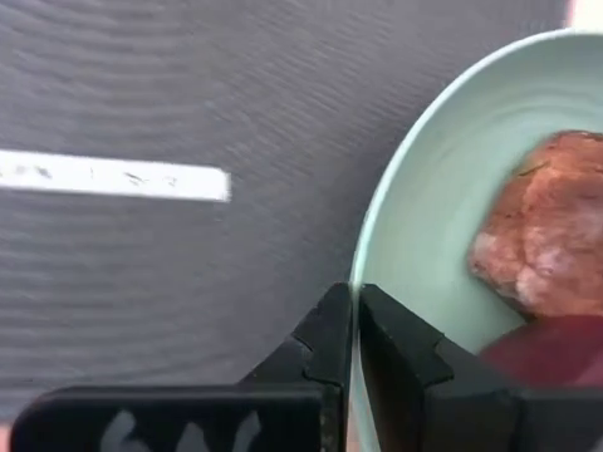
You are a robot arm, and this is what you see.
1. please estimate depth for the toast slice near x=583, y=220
~12.9 cm
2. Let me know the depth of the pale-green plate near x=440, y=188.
~12.9 cm
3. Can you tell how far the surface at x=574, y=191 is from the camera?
~13.0 cm
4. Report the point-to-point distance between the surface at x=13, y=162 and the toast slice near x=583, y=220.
~16.9 cm
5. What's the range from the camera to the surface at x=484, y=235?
~13.4 cm
